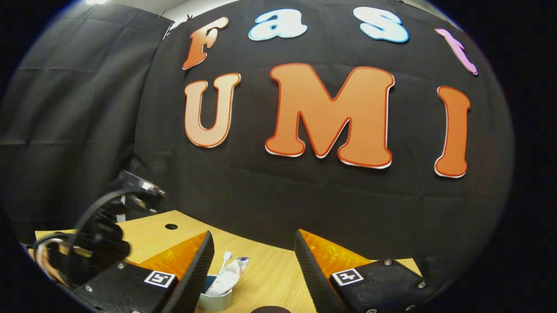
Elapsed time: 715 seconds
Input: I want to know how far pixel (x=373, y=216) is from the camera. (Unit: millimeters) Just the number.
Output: 421
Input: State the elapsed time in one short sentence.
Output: The elapsed time is 715 seconds.
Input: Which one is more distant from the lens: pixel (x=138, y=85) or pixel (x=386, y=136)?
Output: pixel (x=138, y=85)
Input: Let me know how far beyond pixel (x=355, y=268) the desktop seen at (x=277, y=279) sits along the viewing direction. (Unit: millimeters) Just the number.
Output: 313
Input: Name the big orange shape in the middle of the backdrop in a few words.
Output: A letter M
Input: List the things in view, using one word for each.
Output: Letters, curtain, table, gripper, cup, cable
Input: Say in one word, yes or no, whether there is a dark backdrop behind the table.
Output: Yes
